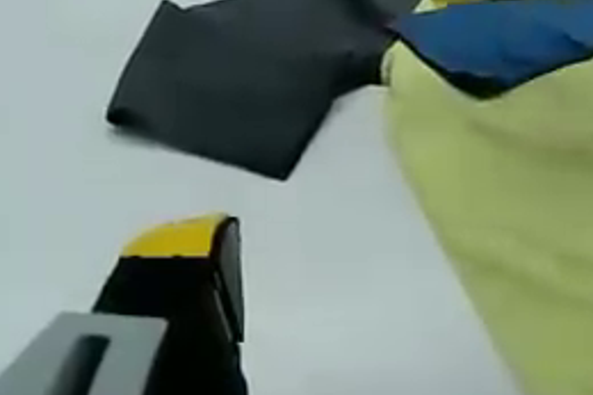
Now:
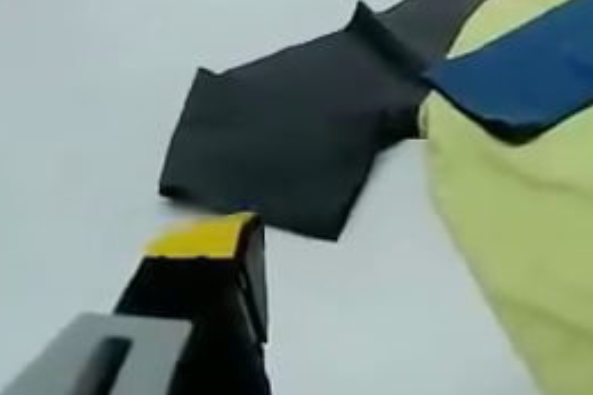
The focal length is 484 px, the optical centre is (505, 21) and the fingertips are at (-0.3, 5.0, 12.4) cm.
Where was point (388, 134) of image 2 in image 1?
[349, 79]
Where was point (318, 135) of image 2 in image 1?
[277, 75]
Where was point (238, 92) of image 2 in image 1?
[201, 27]
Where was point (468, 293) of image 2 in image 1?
[425, 242]
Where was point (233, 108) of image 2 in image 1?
[194, 42]
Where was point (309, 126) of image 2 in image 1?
[269, 65]
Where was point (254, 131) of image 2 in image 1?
[213, 64]
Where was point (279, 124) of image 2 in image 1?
[239, 60]
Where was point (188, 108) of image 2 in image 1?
[147, 38]
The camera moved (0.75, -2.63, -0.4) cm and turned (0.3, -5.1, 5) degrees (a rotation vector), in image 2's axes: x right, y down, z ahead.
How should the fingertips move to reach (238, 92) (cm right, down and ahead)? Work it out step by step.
Match in image 1: (201, 27)
Lens distortion: too large to triangulate
Depth by eye ≈ 29.2 cm
Right of the camera ≈ -18.3 cm
Down from the camera ≈ 4.8 cm
From the fingertips = (right, down, depth) - fingertips = (-18.3, 4.8, 29.2) - (-0.3, 5.0, 12.4) = (-18.0, -0.2, 16.8) cm
If I closed now, would that point be between the fingertips? no
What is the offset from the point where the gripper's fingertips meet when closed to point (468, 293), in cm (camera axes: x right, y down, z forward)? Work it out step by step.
Match in image 1: (425, 242)
Lens distortion: too large to triangulate
Depth by eye ≈ 19.3 cm
Right of the camera ≈ -1.7 cm
Down from the camera ≈ 12.3 cm
From the fingertips = (right, down, depth) - fingertips = (-1.7, 12.3, 19.3) - (-0.3, 5.0, 12.4) = (-1.4, 7.3, 6.9) cm
If I closed now, would that point be between the fingertips? no
